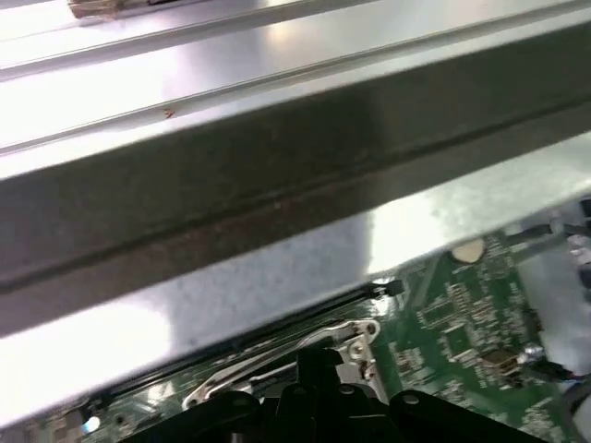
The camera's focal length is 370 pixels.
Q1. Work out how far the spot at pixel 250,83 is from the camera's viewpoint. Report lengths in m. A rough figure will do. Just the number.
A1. 0.19

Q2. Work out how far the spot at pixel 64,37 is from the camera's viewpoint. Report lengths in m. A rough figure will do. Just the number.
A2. 0.19

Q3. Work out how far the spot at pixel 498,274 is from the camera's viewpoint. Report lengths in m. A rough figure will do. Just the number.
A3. 0.21

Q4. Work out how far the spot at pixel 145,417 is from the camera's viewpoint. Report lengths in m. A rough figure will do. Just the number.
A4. 0.17

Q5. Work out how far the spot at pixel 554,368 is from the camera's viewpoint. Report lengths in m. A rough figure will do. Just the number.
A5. 0.20

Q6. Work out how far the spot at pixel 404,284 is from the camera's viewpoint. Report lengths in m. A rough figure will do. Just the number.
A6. 0.20

